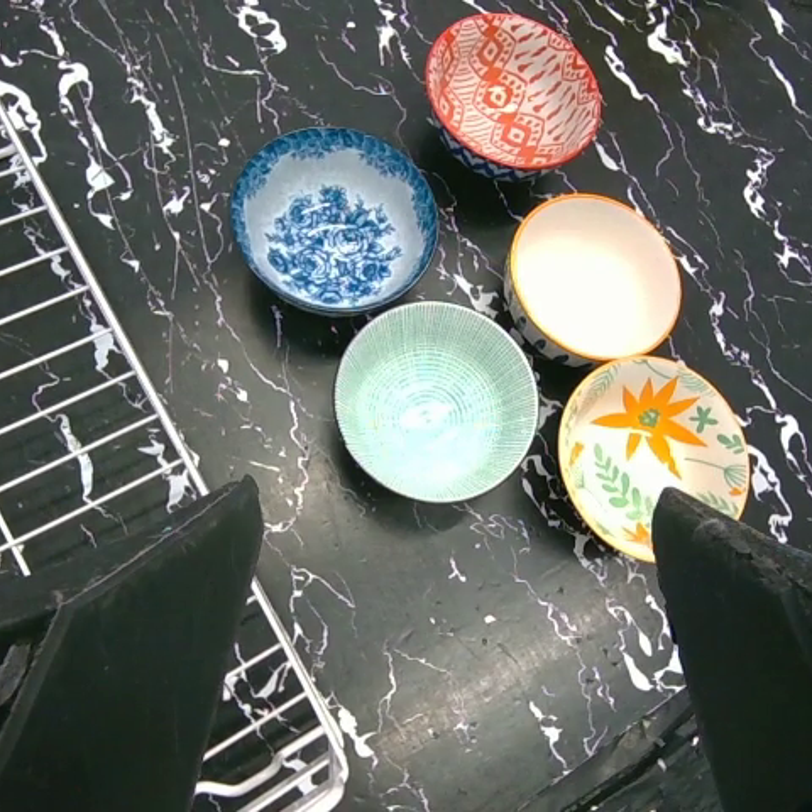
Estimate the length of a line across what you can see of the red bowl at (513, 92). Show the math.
Real size ~ 10.7 cm
Edge pixels: (437, 117), (589, 66)
Size in the image = sqrt((589 - 437)**2 + (117 - 66)**2) = 160 px
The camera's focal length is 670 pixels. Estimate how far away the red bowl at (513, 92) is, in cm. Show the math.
Distance = focal length * real size / size in the image = 670 * 10.7 / 160 = 44.8 cm
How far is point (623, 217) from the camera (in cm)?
42.2
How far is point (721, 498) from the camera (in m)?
0.393
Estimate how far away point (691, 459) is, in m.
0.420
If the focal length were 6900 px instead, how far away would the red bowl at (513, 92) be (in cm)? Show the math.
Distance = focal length * real size / size in the image = 6900 * 10.7 / 160 = 461.4 cm
